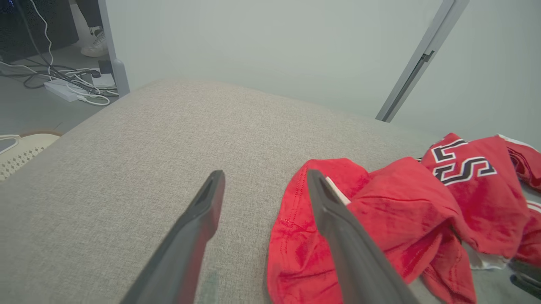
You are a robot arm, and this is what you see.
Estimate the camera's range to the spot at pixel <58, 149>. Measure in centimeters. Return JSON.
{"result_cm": 23.3}

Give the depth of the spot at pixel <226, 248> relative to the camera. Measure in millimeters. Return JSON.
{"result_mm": 177}

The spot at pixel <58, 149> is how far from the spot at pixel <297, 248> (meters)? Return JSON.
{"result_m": 0.293}

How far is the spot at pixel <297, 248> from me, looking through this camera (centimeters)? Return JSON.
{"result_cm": 17.9}

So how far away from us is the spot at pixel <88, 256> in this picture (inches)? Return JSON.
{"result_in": 6.1}

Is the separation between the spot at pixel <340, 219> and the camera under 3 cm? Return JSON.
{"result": false}

